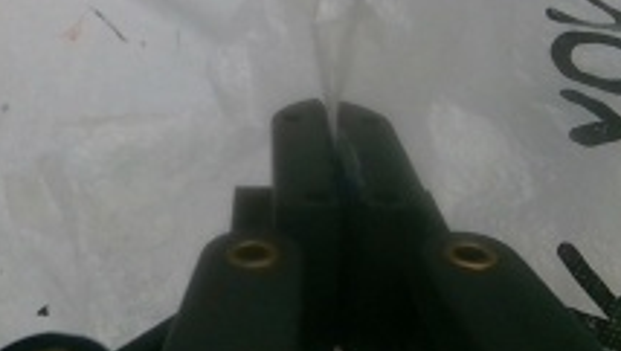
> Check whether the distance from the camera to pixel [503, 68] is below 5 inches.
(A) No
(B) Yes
A
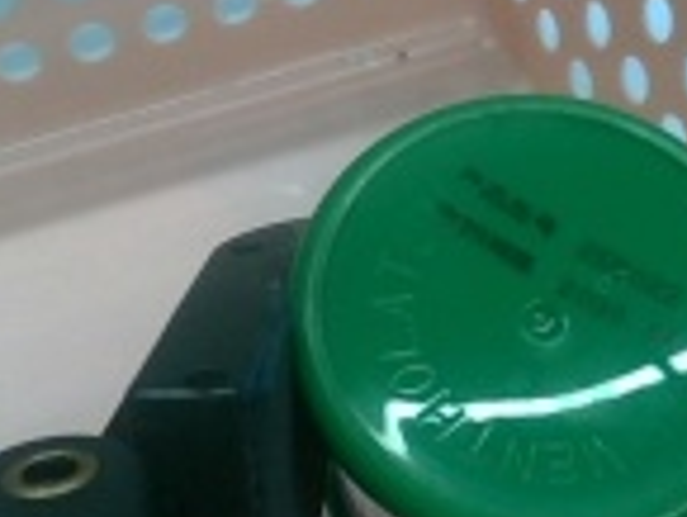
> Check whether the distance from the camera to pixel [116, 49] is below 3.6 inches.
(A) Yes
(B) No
B
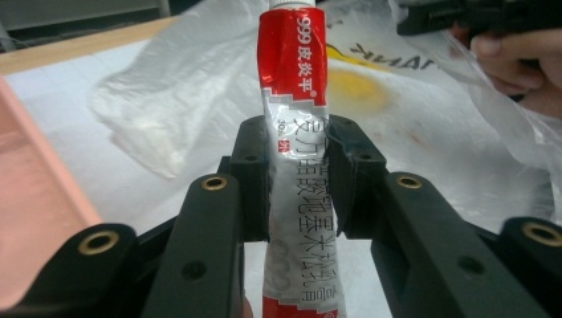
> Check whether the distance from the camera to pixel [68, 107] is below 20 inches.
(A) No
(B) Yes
B
